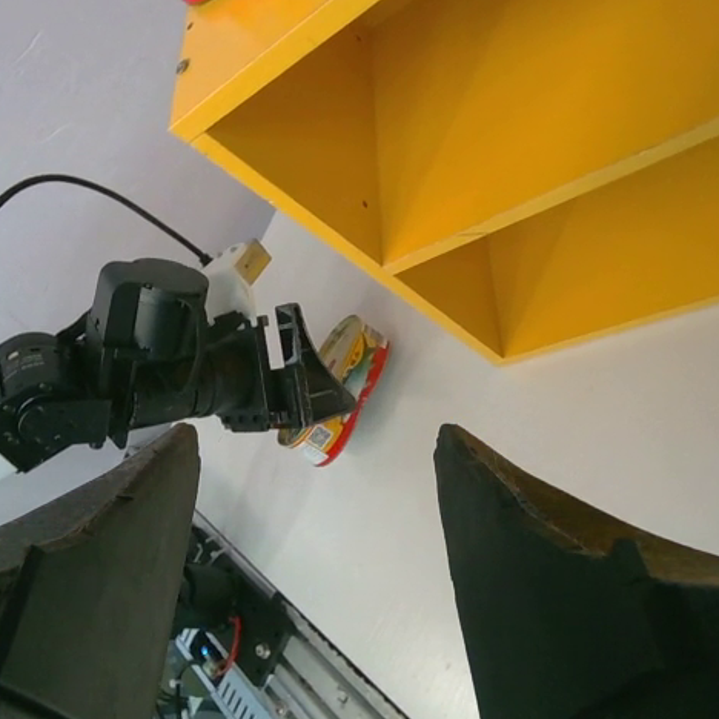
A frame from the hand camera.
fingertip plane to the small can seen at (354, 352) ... 27.6 cm
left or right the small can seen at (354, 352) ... Right
